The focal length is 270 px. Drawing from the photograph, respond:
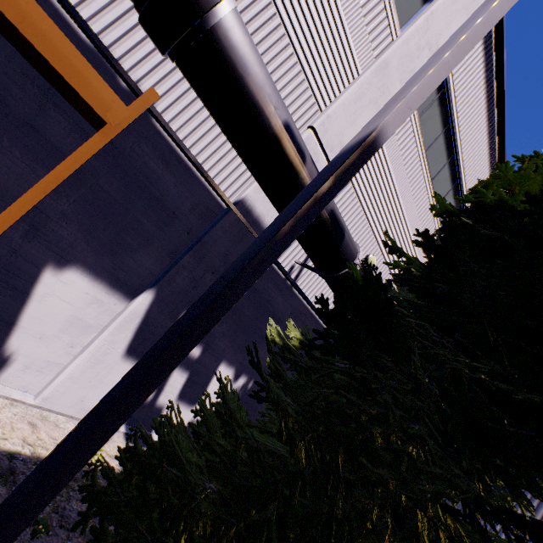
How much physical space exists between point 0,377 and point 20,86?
450cm

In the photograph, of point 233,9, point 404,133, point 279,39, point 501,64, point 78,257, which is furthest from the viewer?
point 501,64

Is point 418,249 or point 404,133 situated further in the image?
point 418,249

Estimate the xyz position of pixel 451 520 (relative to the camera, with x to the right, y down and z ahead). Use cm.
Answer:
(181, 250, 273)

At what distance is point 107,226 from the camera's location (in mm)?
4656

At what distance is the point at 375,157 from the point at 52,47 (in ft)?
23.2

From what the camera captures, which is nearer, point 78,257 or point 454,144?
point 78,257

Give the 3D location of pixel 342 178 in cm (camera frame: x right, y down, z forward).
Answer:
(59, -78, 227)

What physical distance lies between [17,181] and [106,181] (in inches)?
43.6

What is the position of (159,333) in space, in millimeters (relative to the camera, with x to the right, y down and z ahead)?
(-2305, 1279, 5566)

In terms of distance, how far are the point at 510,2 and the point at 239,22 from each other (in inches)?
113

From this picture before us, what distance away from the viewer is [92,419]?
1881 mm

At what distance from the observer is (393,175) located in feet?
26.5

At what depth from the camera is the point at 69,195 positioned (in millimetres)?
4250

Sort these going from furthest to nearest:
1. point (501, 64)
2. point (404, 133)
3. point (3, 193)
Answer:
point (501, 64)
point (404, 133)
point (3, 193)

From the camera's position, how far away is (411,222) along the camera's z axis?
9352mm

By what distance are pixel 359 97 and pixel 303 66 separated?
5.15 feet

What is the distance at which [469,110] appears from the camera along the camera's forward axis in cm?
904

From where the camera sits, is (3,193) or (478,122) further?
(478,122)

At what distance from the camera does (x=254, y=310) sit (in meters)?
6.95

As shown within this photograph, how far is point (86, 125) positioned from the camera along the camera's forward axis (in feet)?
13.4

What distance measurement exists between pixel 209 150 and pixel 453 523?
20.2 feet

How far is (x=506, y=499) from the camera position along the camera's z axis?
3.11 meters
